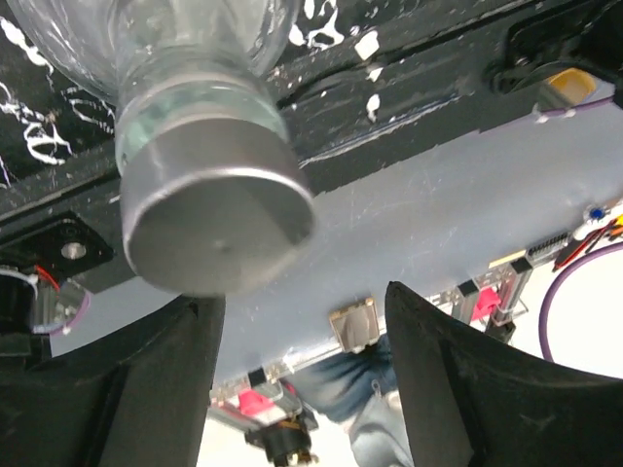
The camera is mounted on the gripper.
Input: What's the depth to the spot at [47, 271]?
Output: roughly 397 mm
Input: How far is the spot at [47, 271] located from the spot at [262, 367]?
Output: roughly 444 mm
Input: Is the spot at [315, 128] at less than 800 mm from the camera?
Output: yes
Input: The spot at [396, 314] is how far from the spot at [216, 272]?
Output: roughly 56 mm
